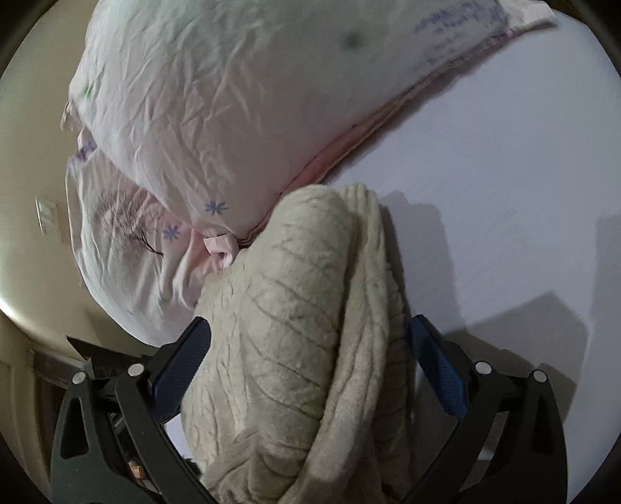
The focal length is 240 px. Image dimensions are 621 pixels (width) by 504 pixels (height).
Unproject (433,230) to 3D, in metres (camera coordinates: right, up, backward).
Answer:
(0.069, 0.014, -0.120)

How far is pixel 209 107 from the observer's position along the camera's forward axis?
0.138 meters

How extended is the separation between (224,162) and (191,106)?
57mm

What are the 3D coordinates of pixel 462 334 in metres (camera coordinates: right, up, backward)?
(0.074, -0.039, -0.094)

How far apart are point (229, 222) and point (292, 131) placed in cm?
12.2

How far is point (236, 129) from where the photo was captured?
0.157 metres

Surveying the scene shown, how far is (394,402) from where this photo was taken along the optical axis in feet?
0.311

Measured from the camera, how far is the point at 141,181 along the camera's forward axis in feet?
0.670

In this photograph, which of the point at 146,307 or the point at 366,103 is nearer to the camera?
the point at 366,103

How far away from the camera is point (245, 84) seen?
0.421ft

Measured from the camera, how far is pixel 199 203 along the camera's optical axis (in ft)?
0.716

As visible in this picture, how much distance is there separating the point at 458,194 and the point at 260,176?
156 mm

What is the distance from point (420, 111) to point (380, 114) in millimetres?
33

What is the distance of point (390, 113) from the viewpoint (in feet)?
0.518

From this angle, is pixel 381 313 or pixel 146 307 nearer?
pixel 381 313

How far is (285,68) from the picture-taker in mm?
122

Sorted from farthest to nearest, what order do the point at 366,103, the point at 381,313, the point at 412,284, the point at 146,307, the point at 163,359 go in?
1. the point at 146,307
2. the point at 366,103
3. the point at 412,284
4. the point at 381,313
5. the point at 163,359
